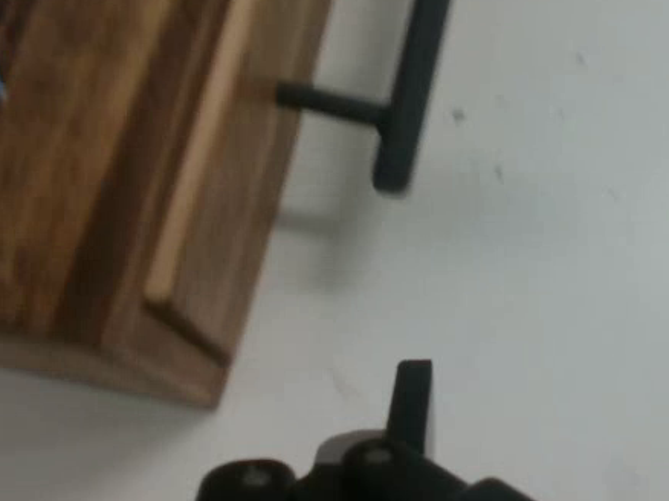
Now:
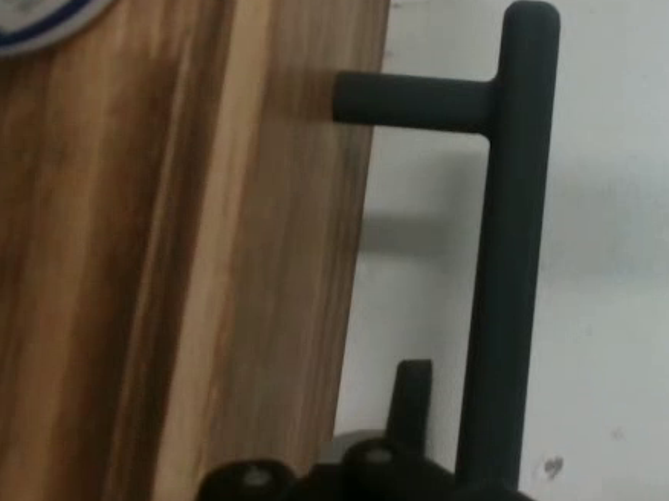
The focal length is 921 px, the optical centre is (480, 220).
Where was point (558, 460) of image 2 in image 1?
[461, 112]
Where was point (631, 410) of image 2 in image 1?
[513, 89]
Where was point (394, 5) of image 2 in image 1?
out of view
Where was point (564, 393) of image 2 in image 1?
[470, 74]
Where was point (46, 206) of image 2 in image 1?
out of view
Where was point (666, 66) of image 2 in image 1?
out of view
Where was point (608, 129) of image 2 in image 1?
out of view
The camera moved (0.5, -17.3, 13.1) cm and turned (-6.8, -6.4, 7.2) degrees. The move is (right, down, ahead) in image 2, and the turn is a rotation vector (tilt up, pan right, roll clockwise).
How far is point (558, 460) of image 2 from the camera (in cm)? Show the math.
Same point in image 1: (461, 112)
Lens distortion: small
Corrected for the turn = (461, 112) rotated by (6.8, 6.4, -7.2) degrees = (544, -4)
Parallax in y = -4 − 460 = -464 px
Pixels from centre = -4 − 220 = -224 px
Depth = (focal length × move down − pixels from centre × move ahead) / parallax = (921 × (-17.3) − (-224) × 13.1) / (-464) = (-15933.3 − (-2934.4)) / (-464) = -12998.9 / (-464) = 28.0 cm
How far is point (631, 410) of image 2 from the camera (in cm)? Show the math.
Same point in image 1: (513, 89)
Lens distortion: small
Corrected for the turn = (513, 89) rotated by (6.8, 6.4, -7.2) degrees = (594, -36)
Parallax in y = -36 − 410 = -446 px
Pixels from centre = -36 − 220 = -256 px
Depth = (focal length × move down − pixels from centre × move ahead) / parallax = (921 × (-17.3) − (-256) × 13.1) / (-446) = (-15933.3 − (-3353.6)) / (-446) = -12579.7 / (-446) = 28.2 cm
